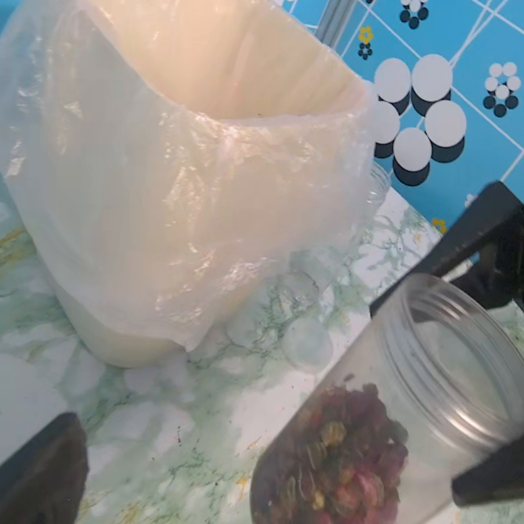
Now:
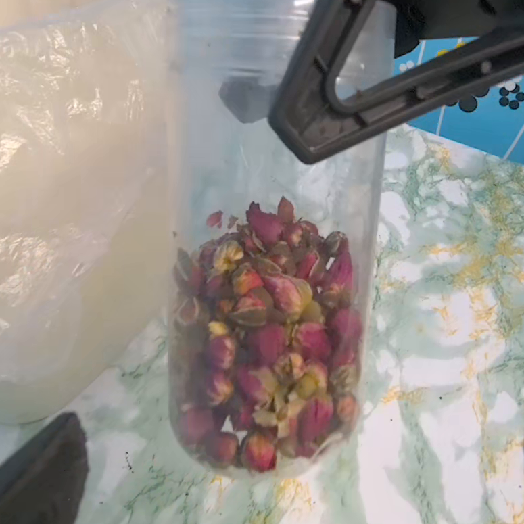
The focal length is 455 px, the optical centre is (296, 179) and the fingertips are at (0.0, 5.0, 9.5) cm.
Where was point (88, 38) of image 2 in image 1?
[325, 139]
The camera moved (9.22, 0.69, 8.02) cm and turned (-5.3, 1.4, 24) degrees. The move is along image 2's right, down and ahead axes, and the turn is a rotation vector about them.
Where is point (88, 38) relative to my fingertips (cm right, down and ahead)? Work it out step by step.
Match in image 1: (325, 139)
Lens distortion: small
Corrected for the turn = (325, 139) rotated by (5.3, -1.4, -24) degrees = (287, 91)
Parallax in x = 287 − 88 = 199 px
Pixels from centre = 287 − 296 = -9 px
Depth = (focal length × move right − pixels from centre × move ahead) / parallax = (455 × 9.22 − (-9) × 8.02) / 199 = (4195.1 − (-72.18)) / 199 = 4267.28 / 199 = 21.4 cm
Right of the camera ≈ -9.9 cm
Down from the camera ≈ -6.3 cm
Offset = (right, down, depth) − fingertips = (-9.9, -6.3, 21.4) − (0.0, 5.0, 9.5) = (-9.9, -11.3, 11.9) cm
Between the fingers? no
